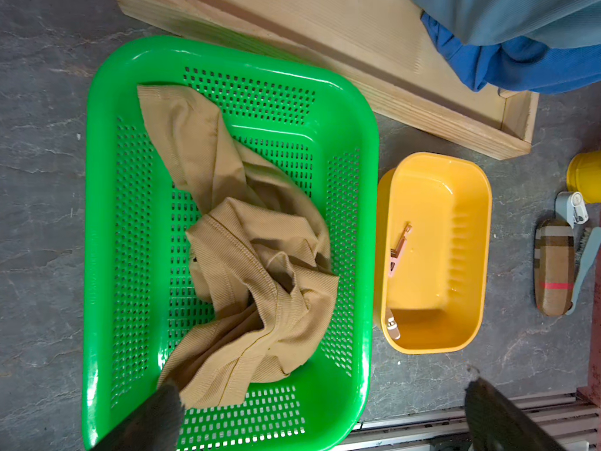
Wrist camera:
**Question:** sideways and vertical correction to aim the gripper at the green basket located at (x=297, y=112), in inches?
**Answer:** It needs 1.3 inches to the left and 1.9 inches up.

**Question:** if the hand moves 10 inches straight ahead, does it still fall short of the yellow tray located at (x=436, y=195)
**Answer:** Yes.

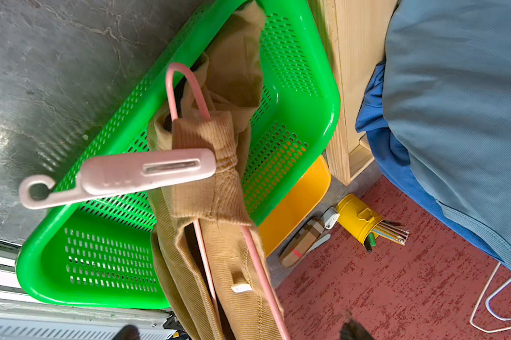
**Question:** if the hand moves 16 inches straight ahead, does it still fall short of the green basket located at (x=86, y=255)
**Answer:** No.

